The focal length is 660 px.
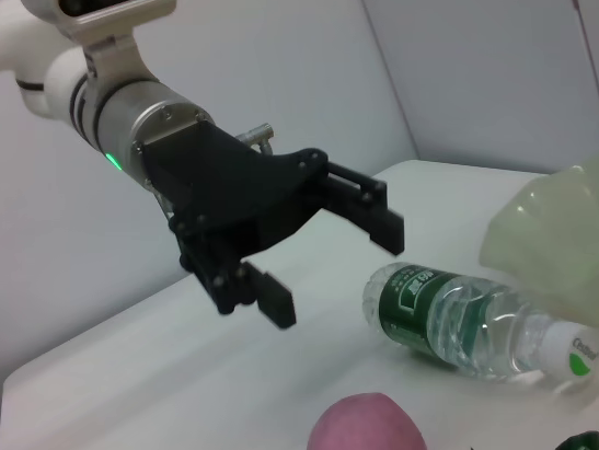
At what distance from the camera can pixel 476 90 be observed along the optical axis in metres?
0.740

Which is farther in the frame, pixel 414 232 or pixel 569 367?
pixel 414 232

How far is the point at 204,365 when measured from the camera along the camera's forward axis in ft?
1.995

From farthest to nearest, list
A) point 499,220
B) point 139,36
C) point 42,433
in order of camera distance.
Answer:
point 139,36 > point 42,433 > point 499,220

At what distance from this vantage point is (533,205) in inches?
20.46

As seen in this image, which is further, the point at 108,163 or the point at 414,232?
the point at 108,163

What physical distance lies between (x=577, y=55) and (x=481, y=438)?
0.359 m

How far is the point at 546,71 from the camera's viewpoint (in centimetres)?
61.7

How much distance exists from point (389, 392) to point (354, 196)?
0.175m

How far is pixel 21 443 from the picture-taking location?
615mm

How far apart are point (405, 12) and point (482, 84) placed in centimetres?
14.6

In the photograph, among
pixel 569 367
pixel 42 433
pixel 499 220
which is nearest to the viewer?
pixel 569 367

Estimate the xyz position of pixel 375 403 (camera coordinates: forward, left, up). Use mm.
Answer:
(353, -40, -96)

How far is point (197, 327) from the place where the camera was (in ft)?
2.269

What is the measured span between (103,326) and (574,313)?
584 mm

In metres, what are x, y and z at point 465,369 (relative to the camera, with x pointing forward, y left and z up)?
(0.420, -0.106, -0.092)

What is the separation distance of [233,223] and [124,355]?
441mm

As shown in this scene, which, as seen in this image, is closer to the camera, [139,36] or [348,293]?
[348,293]

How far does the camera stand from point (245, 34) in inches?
33.08

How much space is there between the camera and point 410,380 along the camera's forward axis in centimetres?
45.5

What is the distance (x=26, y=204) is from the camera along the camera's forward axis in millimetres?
796

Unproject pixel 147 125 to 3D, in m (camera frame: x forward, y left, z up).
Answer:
(0.362, 0.082, 0.053)

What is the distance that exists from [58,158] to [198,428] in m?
0.425
